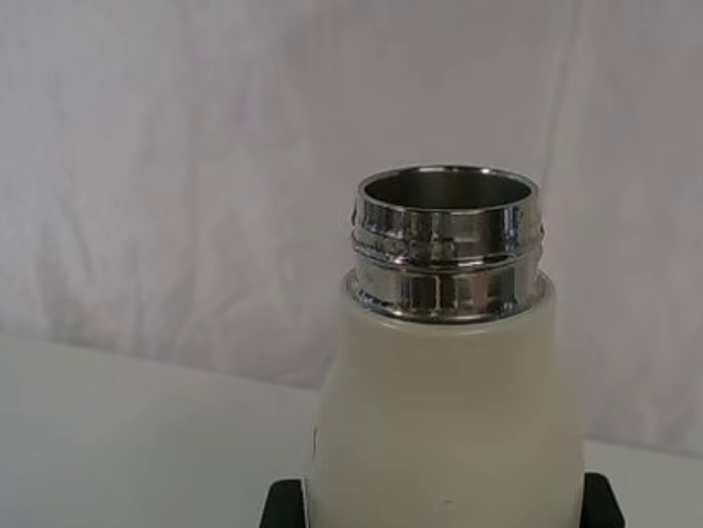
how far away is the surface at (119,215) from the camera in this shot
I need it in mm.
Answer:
Its depth is about 592 millimeters.
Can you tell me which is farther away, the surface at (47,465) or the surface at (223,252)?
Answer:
The surface at (223,252) is further away.
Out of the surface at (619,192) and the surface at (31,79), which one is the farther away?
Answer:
It would be the surface at (31,79).
